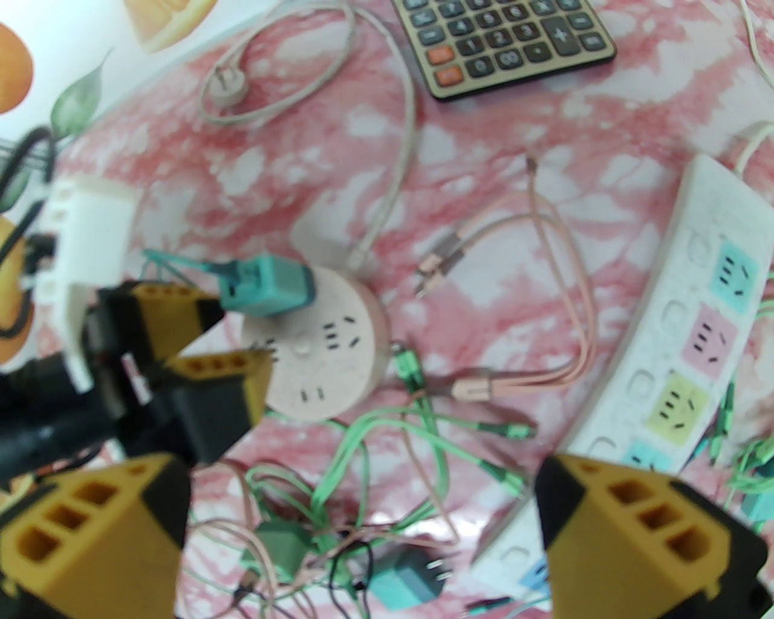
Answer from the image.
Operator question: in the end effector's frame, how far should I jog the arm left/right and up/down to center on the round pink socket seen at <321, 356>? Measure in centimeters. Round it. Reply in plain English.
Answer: The sideways and vertical offset from the gripper's axis to the round pink socket seen at <321, 356> is 3 cm to the left and 6 cm down.
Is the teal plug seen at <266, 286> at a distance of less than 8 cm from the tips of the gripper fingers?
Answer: nope
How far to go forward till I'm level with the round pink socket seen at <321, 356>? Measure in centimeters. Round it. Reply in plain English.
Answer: Along the tool axis, the round pink socket seen at <321, 356> sits beyond the tool tip by 14 cm.
